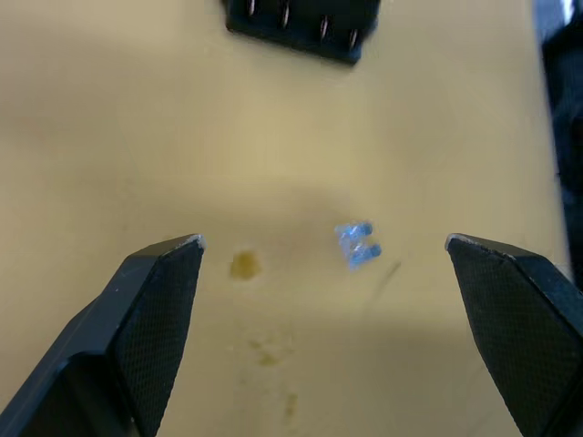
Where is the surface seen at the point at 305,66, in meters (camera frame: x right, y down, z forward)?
(0.006, -0.065, 0.157)

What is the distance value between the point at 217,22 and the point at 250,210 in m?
0.081

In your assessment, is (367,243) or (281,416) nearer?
(281,416)

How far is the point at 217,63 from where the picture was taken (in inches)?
5.58

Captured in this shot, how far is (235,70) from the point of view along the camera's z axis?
0.144 m

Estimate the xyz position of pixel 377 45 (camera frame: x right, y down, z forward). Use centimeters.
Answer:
(4.2, -8.3, 17.4)

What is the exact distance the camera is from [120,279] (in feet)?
0.222

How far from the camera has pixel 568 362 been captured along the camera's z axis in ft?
0.195

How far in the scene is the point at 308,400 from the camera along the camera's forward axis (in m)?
0.120

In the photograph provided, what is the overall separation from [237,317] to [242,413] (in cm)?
2.9

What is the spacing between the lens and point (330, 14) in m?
0.150

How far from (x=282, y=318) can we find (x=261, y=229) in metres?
0.032

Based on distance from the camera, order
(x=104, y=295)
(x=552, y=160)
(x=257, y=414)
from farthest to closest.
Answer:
(x=552, y=160)
(x=257, y=414)
(x=104, y=295)

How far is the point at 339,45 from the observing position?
0.527 ft

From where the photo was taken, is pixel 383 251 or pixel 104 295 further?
pixel 383 251

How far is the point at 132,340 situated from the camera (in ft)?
0.201

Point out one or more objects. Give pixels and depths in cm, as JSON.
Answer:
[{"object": "small grey fuse", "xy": [357, 246], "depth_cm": 14.2}]
